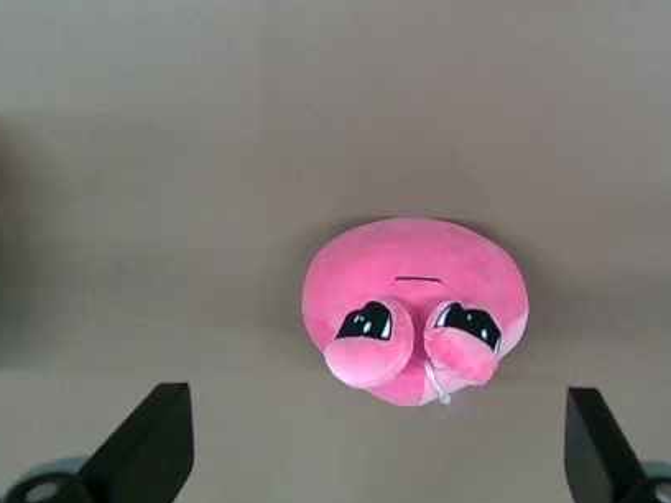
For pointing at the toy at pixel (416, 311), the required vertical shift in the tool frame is down.
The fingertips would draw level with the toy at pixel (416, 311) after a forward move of 27.2 centimeters.
